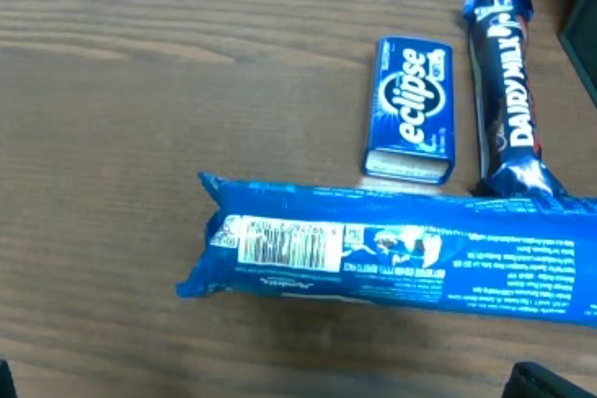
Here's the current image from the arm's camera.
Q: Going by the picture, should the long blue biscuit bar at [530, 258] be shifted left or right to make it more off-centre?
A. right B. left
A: A
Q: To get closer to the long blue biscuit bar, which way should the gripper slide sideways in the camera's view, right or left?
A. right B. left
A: A
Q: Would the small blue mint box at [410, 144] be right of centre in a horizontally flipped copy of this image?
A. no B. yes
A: A
